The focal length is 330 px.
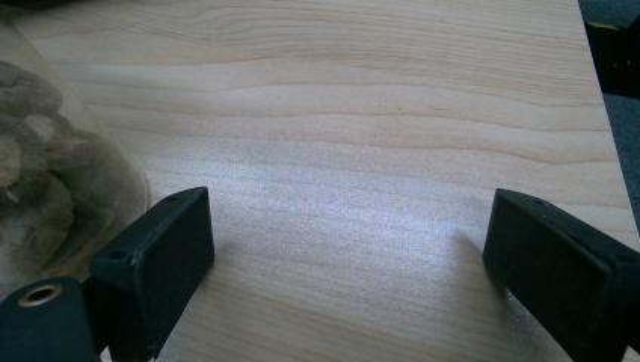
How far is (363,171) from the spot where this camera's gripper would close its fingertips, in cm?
1.2

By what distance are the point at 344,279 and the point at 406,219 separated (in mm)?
28

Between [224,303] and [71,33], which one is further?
[71,33]

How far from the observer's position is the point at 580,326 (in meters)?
0.06

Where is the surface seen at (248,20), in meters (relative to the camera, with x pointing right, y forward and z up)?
(-0.033, 0.154, 0.076)

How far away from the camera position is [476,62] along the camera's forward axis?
0.14 m

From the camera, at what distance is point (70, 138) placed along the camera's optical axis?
0.271ft

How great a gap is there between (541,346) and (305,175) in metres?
0.09

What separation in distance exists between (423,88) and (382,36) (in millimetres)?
34

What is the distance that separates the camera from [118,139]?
0.401 ft

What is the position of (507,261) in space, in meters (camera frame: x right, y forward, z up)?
(0.045, 0.079, -0.020)

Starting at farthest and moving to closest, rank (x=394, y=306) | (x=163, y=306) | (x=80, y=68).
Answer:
(x=80, y=68) → (x=394, y=306) → (x=163, y=306)

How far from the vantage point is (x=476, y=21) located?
0.15 meters

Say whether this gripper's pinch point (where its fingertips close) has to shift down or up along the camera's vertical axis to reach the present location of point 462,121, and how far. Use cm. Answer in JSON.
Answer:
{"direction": "up", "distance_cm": 2.9}

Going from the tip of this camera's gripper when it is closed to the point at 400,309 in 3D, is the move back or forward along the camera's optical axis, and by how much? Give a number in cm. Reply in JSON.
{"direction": "back", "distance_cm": 1.9}

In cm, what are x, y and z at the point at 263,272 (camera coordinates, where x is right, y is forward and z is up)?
(-1.7, 9.9, -2.8)

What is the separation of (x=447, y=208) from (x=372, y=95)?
0.05 metres

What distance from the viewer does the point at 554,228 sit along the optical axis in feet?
0.21

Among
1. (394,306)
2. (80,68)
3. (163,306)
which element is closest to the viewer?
(163,306)

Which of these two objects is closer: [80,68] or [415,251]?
[415,251]

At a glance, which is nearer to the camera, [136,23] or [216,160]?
[216,160]

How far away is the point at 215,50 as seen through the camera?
144mm

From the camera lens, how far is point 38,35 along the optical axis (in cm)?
14.9

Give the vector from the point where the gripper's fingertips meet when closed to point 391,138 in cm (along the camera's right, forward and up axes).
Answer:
(1.8, 1.0, 2.2)

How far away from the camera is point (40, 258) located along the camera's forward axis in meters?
0.08

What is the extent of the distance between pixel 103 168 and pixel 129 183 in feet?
0.04

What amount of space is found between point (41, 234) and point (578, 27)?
0.704ft
